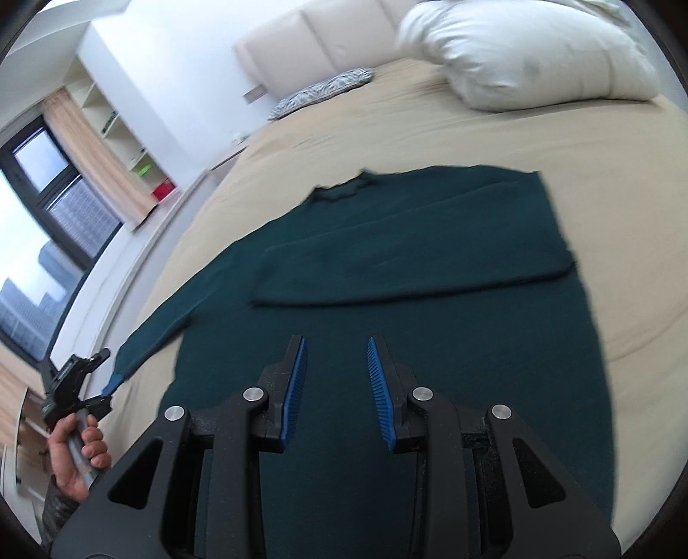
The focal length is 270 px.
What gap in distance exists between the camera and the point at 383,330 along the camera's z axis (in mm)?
240

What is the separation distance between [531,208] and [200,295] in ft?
1.632

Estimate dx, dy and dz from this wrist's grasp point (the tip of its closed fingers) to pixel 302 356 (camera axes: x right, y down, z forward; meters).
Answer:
(-0.016, -0.005, -0.024)

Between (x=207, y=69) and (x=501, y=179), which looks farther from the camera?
(x=207, y=69)

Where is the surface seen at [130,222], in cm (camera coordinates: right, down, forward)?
(-183.7, -50.0, 179.7)

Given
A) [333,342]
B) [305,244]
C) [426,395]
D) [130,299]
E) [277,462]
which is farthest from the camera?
[130,299]

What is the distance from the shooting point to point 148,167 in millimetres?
1713

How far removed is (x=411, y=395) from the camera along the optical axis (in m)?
0.081

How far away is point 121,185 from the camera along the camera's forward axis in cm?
162.8

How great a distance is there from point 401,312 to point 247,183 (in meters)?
0.667

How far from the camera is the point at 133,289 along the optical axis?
1083mm

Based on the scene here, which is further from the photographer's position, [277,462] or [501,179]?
[501,179]

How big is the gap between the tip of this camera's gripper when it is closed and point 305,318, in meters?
0.162

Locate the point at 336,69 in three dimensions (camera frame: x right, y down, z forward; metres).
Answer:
(-0.012, -1.232, 1.221)

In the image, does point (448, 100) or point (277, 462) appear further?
point (448, 100)

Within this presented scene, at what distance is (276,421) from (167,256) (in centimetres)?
150.8

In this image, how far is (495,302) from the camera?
20.5 cm

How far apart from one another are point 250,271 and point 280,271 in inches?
2.46

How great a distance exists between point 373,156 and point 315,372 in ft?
1.361

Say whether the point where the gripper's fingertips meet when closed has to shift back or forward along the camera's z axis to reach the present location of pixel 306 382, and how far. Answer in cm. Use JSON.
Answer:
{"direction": "forward", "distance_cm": 11.1}

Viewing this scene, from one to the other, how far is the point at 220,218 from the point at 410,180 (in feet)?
1.645

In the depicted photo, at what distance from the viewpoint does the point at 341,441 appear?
18.9 cm

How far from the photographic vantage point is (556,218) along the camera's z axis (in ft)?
0.704

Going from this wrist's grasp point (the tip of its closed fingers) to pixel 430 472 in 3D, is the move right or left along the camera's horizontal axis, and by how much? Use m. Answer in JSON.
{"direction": "right", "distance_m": 0.022}

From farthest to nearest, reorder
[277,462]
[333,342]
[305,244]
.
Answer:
[305,244]
[333,342]
[277,462]

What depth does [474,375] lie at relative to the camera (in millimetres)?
178

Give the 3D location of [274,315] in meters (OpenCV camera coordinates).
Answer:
(-0.074, 0.043, 0.307)
